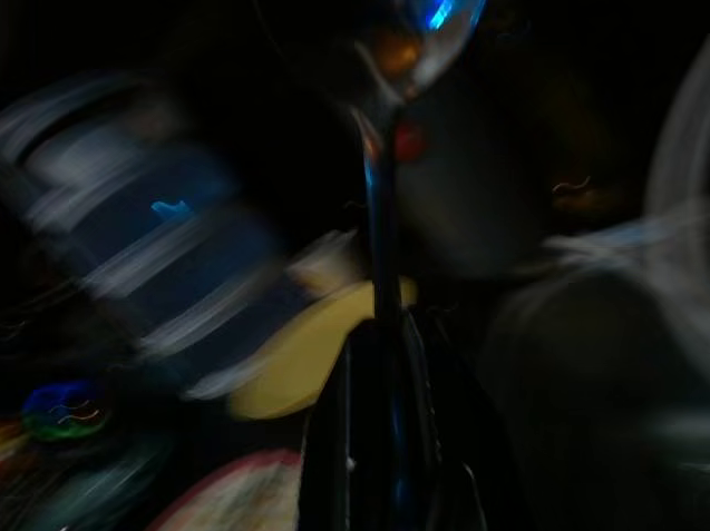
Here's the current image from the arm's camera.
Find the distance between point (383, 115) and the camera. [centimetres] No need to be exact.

11cm.

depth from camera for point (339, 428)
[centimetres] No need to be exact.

7cm.

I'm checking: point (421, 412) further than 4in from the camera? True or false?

False.

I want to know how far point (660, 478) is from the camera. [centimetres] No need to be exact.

36cm.

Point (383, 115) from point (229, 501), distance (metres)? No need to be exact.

0.41m.

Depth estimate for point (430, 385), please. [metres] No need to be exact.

0.08m.

